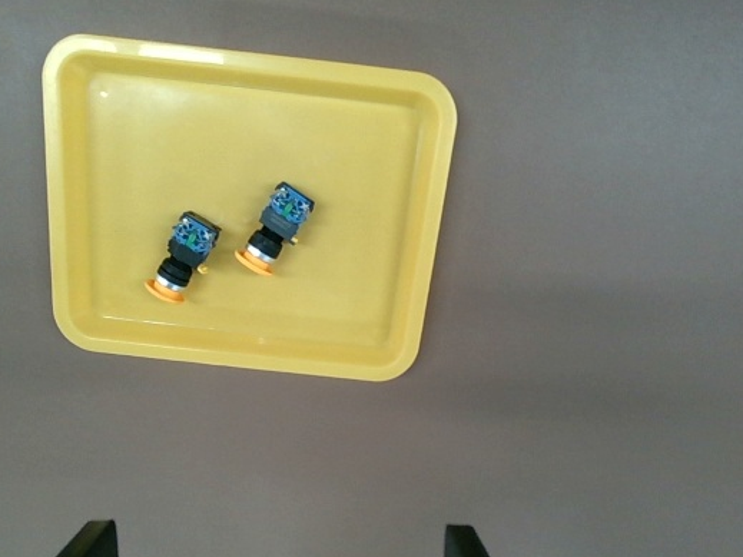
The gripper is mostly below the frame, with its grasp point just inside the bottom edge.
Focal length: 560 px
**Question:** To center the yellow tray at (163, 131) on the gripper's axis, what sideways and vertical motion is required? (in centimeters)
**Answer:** left: 12.4 cm and up: 19.8 cm

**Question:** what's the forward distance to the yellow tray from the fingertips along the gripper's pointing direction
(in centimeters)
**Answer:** about 33.9 cm

